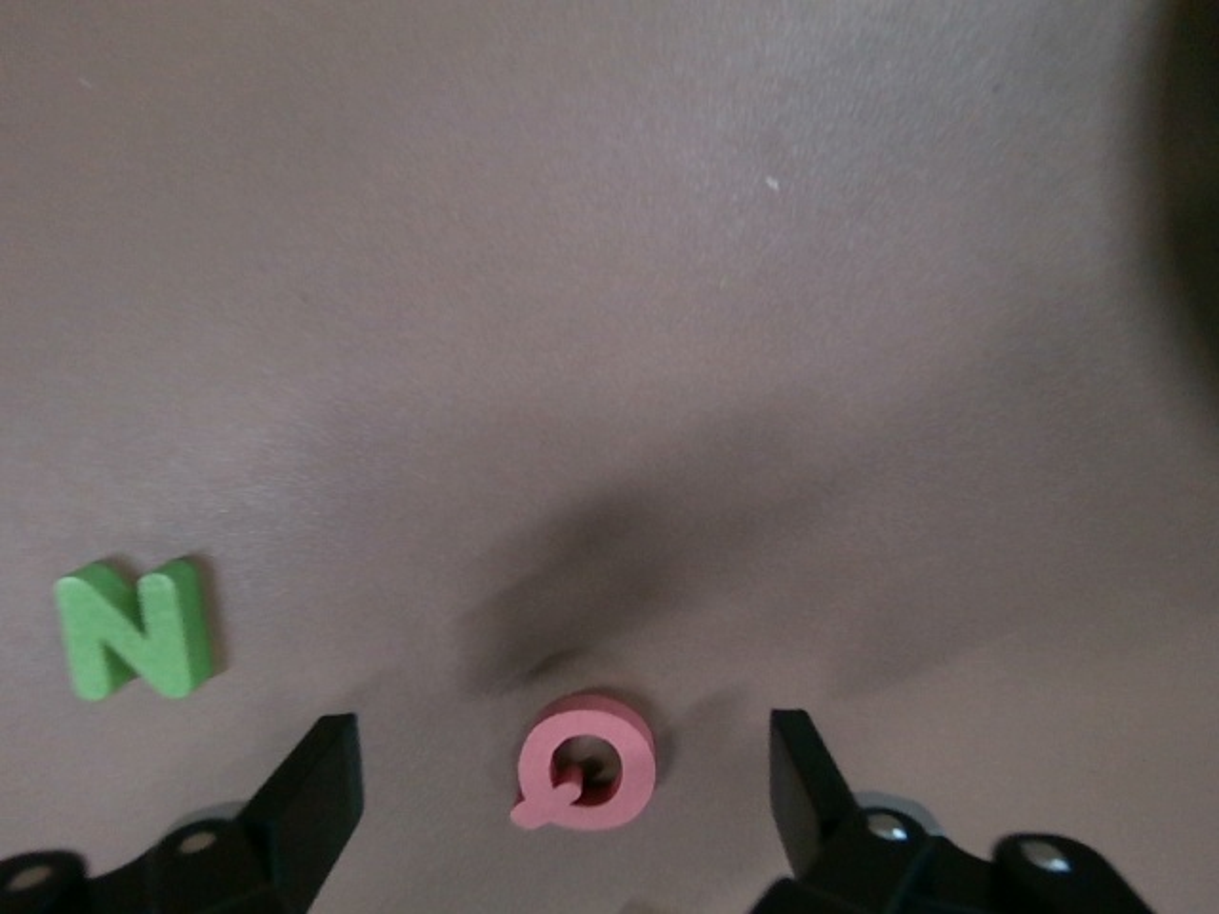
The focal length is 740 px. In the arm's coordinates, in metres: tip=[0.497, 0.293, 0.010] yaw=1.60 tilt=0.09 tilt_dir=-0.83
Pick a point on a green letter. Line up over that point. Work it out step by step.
Green letter: pixel (145, 629)
Spot straight below the gripper: (570, 705)
Gap right in the picture ≈ -0.102 m
Gap up in the picture ≈ 0.018 m
Picture right, in the arm's axes = (cos(yaw), sin(yaw)) = (cos(1.60), sin(1.60)) = (-0.029, 1.000)
Picture up, in the arm's axes = (-sin(yaw), cos(yaw)) = (-1.000, -0.029)
Move = gap right · picture right + gap up · picture up = -0.102 · (-0.029, 1.000) + 0.018 · (-1.000, -0.029) = (-0.015, -0.103) m
Goal = tip + move = (0.497, 0.293) + (-0.015, -0.103) = (0.482, 0.190) m
Length of the move = √((-0.015)² + (-0.103)²) = 0.104 m
Lined up before the move (within 0.02 m)? 0.104 ≥ 0.02, so no
